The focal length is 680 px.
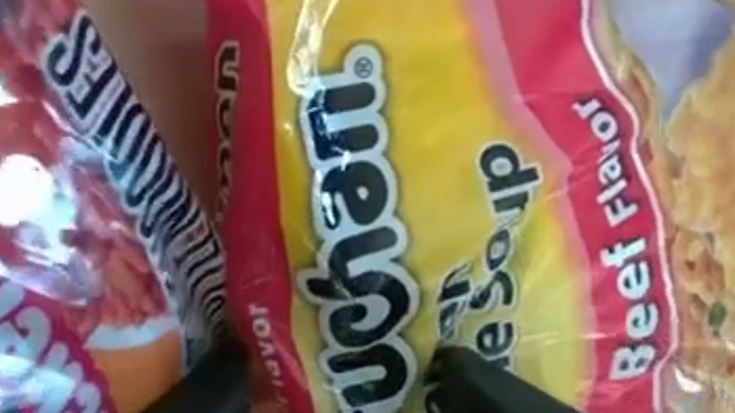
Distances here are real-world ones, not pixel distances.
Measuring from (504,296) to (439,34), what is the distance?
46 mm

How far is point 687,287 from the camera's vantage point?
0.153m

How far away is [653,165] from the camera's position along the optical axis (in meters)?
0.145

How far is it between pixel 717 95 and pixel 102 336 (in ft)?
0.451

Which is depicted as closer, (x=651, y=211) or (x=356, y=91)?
(x=356, y=91)

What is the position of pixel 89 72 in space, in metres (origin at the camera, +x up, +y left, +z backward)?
(0.018, 0.037, -0.087)

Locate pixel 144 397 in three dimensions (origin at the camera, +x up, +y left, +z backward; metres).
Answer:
(-0.026, 0.031, -0.089)

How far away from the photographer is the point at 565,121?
0.428ft

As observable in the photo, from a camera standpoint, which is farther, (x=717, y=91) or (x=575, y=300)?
(x=717, y=91)

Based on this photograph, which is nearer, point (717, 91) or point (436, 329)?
point (436, 329)

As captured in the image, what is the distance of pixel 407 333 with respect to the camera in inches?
4.32

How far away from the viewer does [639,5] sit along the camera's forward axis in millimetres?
143

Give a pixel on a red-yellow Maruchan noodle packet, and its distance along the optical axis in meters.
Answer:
(504, 228), 0.121 meters

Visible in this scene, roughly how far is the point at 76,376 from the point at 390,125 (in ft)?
0.196

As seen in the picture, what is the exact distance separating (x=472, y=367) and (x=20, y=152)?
0.067m

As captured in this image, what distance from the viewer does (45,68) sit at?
0.269ft

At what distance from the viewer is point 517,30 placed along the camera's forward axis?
124mm

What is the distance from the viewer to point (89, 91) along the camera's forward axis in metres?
0.087
